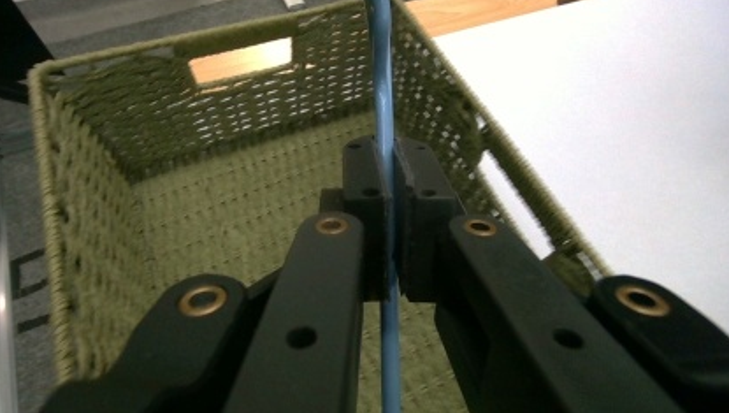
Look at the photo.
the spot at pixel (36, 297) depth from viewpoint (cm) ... 93.9
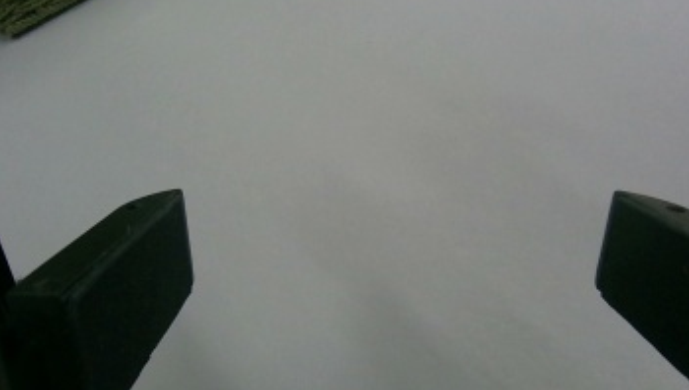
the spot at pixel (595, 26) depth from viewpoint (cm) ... 24.2
